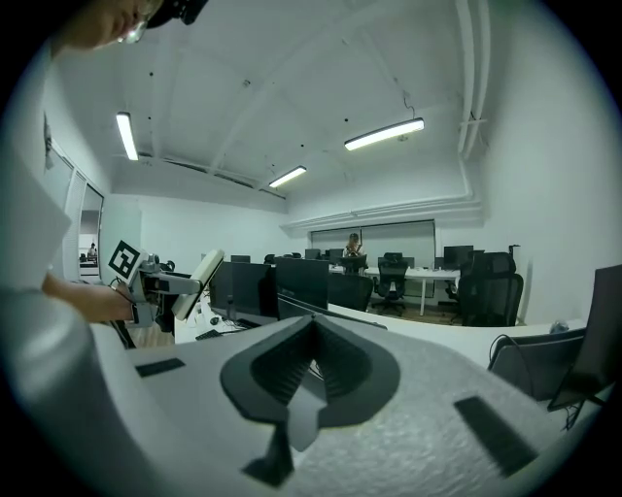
The spot at pixel <319, 120> is how far from the camera?
A: 2.15 m
B: 3.91 m
A
Ranking the spot at pixel <276, 146> and the case @ <208, 264> by distance from the camera, which comes out farther?
A: the spot at pixel <276, 146>
B: the case @ <208, 264>
A
Work out how far the spot at pixel <328, 189> is from the camera's viewpoint.
A: 4.20 m
B: 1.53 m
C: 2.53 m
D: 6.97 m
A
